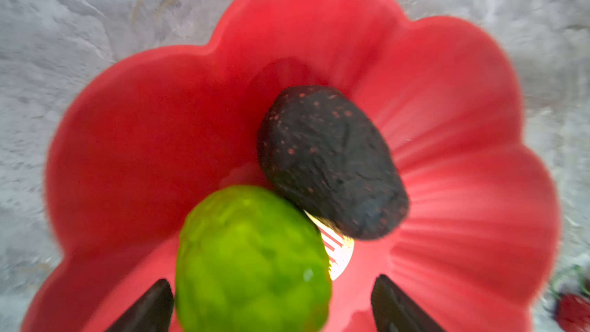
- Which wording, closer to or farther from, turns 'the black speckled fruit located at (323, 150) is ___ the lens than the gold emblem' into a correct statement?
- closer to
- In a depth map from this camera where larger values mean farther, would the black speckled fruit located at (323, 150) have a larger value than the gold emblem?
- no
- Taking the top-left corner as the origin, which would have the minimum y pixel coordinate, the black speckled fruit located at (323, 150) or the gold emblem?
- the black speckled fruit
